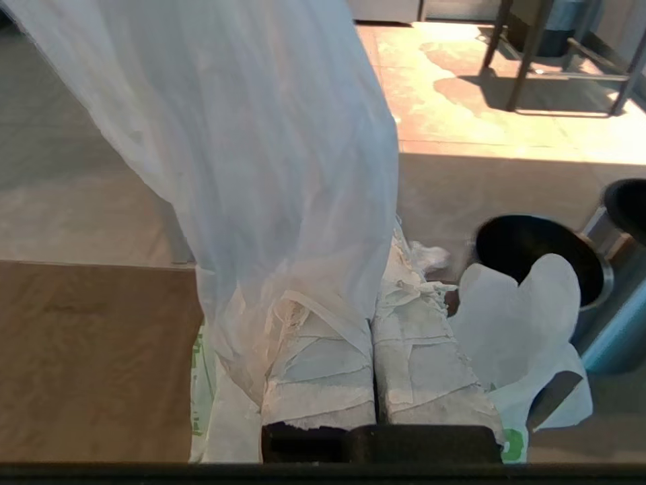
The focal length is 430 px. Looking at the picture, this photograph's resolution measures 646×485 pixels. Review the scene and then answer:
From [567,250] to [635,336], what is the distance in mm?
240

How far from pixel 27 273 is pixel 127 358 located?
1.157ft

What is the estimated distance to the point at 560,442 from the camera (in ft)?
2.43

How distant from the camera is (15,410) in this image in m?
0.74

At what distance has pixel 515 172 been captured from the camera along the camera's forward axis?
4.339 feet

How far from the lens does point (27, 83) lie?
166.2 cm

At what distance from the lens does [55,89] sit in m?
1.64

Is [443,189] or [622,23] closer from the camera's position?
[443,189]

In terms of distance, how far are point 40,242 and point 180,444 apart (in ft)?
2.12

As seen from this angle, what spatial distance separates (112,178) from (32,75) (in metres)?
0.90

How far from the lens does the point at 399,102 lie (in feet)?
5.39

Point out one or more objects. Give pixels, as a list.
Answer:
- trash bag (263, 168)

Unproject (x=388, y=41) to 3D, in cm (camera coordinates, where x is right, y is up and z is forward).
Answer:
(31.7, 97.5, 211.5)

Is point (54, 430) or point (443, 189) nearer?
point (54, 430)

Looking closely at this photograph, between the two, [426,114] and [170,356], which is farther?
[426,114]

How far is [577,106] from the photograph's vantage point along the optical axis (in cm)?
167.7

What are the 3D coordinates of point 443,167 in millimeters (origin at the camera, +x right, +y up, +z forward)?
(363, 227, 1326)

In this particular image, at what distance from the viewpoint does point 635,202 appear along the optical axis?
772mm
